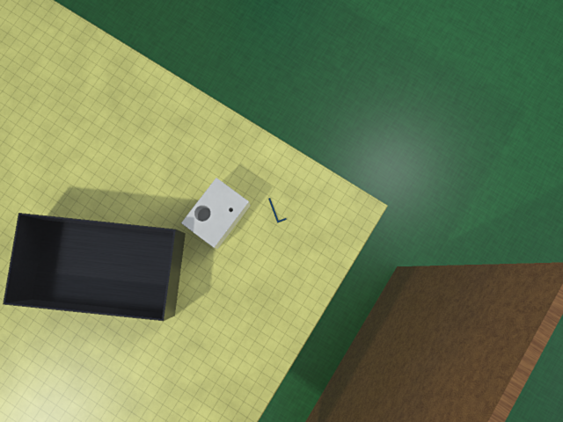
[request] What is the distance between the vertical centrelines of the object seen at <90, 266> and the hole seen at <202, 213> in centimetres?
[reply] 21.1
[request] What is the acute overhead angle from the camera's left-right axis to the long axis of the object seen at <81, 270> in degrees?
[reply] 6
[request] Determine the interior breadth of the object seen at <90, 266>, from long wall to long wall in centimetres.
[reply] 15.4
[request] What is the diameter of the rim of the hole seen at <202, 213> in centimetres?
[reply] 3.0
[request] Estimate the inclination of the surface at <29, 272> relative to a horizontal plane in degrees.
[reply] 90
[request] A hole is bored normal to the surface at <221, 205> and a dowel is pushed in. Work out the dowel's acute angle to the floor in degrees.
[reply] 90
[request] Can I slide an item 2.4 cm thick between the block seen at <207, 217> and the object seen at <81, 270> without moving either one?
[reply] no
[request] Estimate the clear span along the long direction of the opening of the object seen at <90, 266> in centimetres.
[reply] 27.1
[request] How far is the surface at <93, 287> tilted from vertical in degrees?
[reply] 90
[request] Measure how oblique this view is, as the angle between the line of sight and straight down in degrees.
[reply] 7
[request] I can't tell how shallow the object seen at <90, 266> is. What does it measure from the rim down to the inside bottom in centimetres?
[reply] 9.6
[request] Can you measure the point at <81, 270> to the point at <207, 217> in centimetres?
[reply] 26.3
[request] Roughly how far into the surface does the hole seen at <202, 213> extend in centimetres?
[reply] 4.3
